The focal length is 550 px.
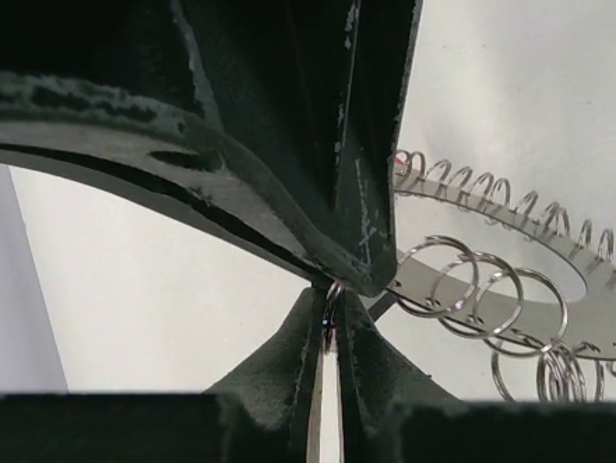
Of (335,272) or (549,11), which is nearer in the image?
(335,272)

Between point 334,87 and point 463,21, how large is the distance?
0.25 metres

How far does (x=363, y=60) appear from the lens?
110 mm

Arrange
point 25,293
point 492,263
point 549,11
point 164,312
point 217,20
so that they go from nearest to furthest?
point 217,20, point 549,11, point 492,263, point 164,312, point 25,293

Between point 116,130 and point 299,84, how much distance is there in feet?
0.15

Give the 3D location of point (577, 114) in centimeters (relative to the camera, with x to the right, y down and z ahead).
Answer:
(14.4, -6.3, 28.4)

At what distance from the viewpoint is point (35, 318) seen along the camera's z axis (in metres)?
0.68

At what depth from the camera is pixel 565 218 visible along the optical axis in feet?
0.97

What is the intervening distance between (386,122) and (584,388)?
24.2cm

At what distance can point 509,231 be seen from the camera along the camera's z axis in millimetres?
316

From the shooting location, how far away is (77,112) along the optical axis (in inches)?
1.95

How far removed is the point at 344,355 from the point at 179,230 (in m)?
0.42

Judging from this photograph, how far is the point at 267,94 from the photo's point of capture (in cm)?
8.8

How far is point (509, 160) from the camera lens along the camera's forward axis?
0.31 metres

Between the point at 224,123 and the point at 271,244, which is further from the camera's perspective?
the point at 271,244

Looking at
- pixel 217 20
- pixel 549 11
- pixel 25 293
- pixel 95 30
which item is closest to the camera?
pixel 95 30

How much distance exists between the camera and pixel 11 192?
26.84 inches

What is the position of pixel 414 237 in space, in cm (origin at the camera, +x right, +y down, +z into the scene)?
(7.0, 0.4, 35.5)

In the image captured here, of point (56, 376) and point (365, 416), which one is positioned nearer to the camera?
point (365, 416)

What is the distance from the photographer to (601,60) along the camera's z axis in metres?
0.27

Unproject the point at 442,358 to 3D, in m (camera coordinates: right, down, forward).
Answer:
(0.089, 0.084, 0.359)

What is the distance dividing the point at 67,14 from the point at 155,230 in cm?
47.6

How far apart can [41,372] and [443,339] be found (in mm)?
531
